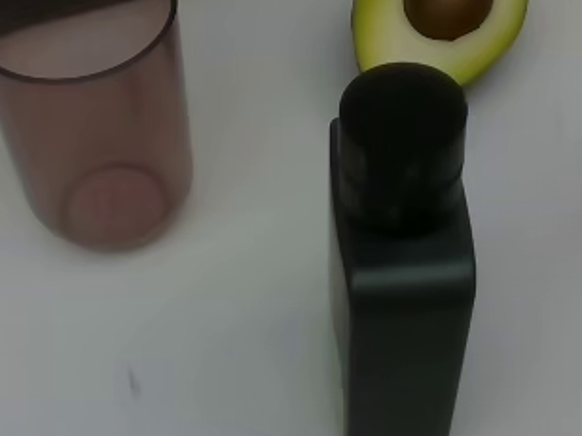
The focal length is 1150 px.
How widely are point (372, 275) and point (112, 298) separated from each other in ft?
0.493

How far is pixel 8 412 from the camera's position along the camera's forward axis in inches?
15.25

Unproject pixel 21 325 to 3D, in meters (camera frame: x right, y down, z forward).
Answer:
(-0.097, 0.039, 0.410)

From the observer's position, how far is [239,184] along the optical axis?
455 mm

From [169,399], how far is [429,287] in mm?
132

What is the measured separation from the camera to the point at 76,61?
0.355m

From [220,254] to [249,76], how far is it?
0.096 m

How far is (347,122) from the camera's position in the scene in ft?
0.938

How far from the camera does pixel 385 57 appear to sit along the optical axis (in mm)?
461

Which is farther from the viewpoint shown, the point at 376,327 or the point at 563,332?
the point at 563,332

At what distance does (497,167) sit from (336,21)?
10.6cm

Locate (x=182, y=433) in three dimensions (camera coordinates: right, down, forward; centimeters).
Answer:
(-3.6, 7.3, 38.4)

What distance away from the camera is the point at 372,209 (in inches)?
11.53

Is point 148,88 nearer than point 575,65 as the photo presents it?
Yes

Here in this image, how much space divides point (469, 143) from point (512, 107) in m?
0.028

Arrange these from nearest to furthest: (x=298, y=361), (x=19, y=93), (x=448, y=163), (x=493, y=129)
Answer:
(x=448, y=163), (x=19, y=93), (x=298, y=361), (x=493, y=129)

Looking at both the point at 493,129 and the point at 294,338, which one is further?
the point at 493,129

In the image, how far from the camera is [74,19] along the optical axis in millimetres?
362

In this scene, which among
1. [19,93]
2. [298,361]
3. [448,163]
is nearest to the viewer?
[448,163]

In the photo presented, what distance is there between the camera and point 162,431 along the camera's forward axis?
38.4cm

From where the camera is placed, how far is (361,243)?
300 millimetres

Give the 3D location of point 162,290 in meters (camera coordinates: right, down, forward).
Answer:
(-0.048, 0.027, 0.421)

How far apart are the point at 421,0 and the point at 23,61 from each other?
171mm
